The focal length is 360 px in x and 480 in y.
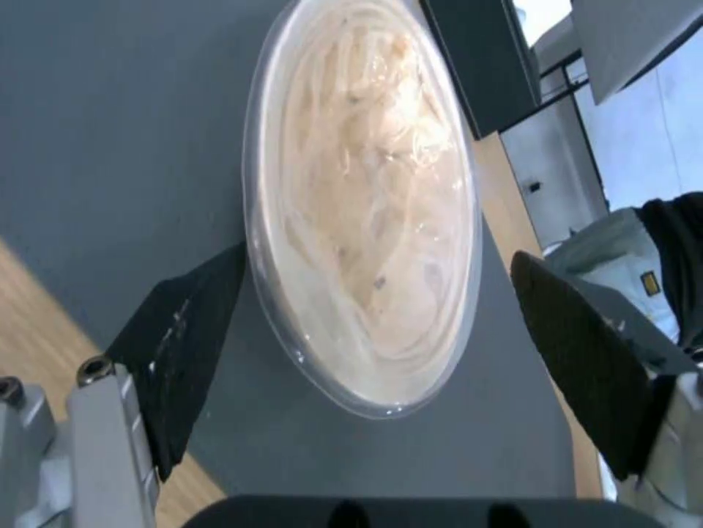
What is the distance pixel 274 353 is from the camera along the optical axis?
175mm

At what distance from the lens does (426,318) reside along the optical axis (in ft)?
0.61

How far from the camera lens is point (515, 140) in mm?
2833

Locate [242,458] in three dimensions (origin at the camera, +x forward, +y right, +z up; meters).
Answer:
(0.153, -0.047, -0.063)

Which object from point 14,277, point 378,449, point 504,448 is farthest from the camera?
point 504,448

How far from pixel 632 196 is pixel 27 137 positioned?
3.26m

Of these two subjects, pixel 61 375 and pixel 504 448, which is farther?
pixel 504 448

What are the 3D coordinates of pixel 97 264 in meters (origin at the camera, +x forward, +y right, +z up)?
(0.127, -0.091, 0.000)

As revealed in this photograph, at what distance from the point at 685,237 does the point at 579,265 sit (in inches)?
10.67

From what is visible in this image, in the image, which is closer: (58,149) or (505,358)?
(58,149)

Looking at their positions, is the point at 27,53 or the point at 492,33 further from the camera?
the point at 492,33

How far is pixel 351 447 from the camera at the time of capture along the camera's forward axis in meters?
0.20

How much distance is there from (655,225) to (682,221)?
60mm

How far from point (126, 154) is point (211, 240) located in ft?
0.14

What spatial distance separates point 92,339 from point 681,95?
10.282 ft

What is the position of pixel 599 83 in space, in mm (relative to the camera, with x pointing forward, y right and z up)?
(1425, 1002, 552)

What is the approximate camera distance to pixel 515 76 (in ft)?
1.47

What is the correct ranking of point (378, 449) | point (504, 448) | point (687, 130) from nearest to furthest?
point (378, 449) < point (504, 448) < point (687, 130)

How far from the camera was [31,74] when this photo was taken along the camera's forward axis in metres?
0.12

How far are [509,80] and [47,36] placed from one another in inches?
18.31

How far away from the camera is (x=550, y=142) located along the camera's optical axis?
2.75m

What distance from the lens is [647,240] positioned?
1.04 m

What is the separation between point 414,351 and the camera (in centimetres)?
16.8
